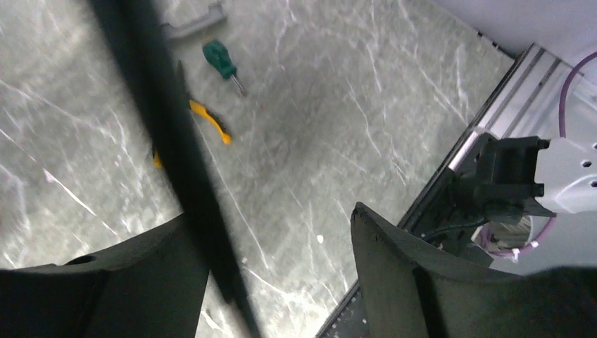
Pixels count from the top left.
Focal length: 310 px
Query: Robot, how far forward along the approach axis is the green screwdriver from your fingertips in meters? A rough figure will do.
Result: 0.33
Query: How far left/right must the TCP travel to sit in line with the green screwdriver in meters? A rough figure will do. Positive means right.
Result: -0.12
